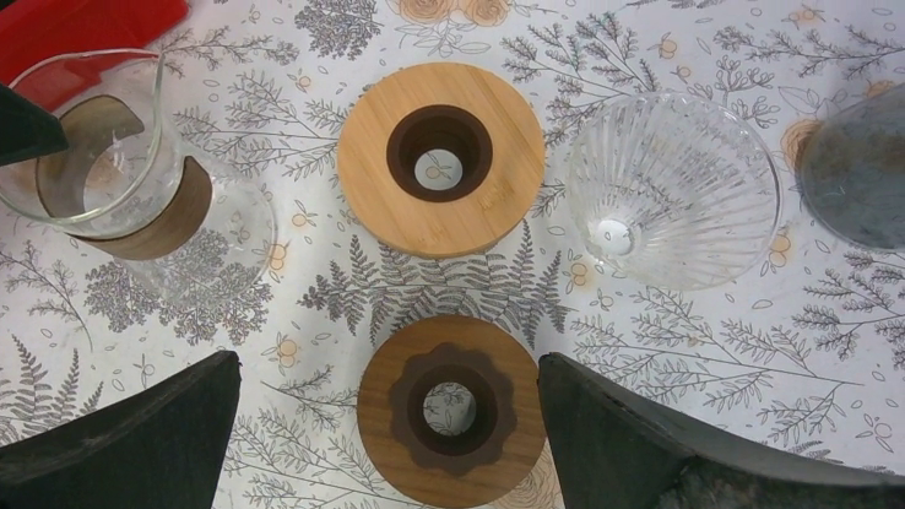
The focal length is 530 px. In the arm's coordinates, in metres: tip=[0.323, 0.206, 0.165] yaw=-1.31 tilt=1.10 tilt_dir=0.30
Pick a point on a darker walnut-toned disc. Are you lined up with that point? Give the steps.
Darker walnut-toned disc: at (451, 471)
Going straight down, the gripper lands at: (410, 391)
Gap right in the image ≈ 0.020 m
Gap up in the image ≈ -0.041 m
Image right, in the arm's axes = (cos(yaw), sin(yaw)) = (cos(-1.31), sin(-1.31)) = (0.258, -0.966)
Image up, in the arm's axes = (-sin(yaw), cos(yaw)) = (0.966, 0.258)
Move = gap right · image right + gap up · image up = 0.020 · (0.258, -0.966) + (-0.041) · (0.966, 0.258) = (-0.034, -0.030) m
Target = tip + move = (0.323, 0.206) + (-0.034, -0.030) = (0.289, 0.176) m
Distance to move = √((-0.034)² + (-0.030)²) = 0.045 m
Lined up (within 0.02 m)? 0.045 ≥ 0.02, so no
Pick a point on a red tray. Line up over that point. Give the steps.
Red tray: at (39, 30)
Going straight down, the gripper lands at: (410, 391)
Gap right in the image ≈ -0.203 m
Gap up in the image ≈ 0.196 m
Image right, in the arm's axes = (cos(yaw), sin(yaw)) = (cos(-1.31), sin(-1.31)) = (0.258, -0.966)
Image up, in the arm's axes = (-sin(yaw), cos(yaw)) = (0.966, 0.258)
Move = gap right · image right + gap up · image up = -0.203 · (0.258, -0.966) + 0.196 · (0.966, 0.258) = (0.137, 0.247) m
Target = tip + move = (0.323, 0.206) + (0.137, 0.247) = (0.460, 0.453) m
Distance to move = √(0.137² + 0.247²) = 0.282 m
Lined up before the move (within 0.02 m)? 0.282 ≥ 0.02, so no
